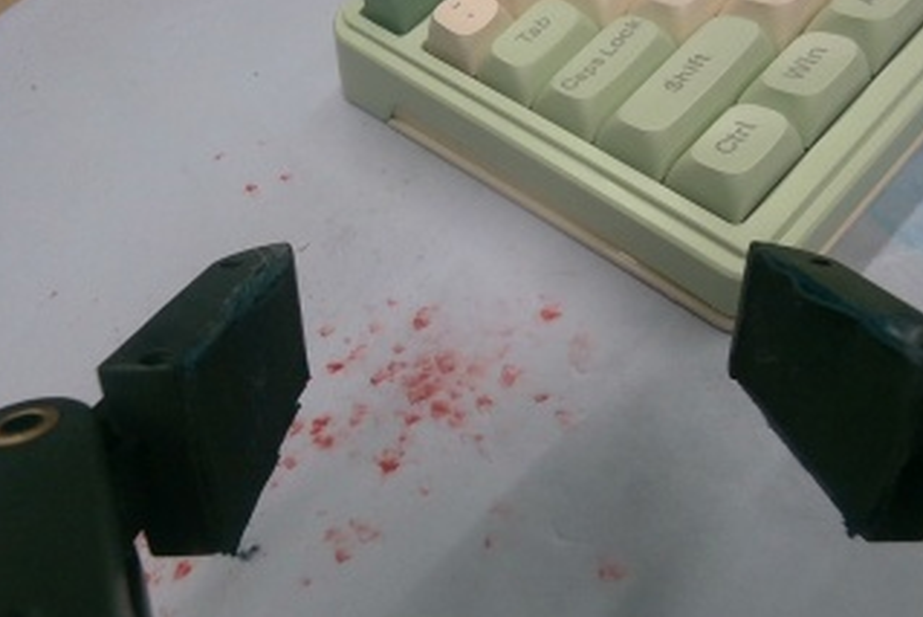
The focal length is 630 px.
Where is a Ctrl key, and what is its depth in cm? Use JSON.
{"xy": [745, 154], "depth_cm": 12.0}
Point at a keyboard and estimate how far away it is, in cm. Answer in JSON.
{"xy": [692, 114], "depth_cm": 12.8}
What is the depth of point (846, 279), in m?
0.087
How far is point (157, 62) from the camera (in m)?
0.251
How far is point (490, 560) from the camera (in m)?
0.126
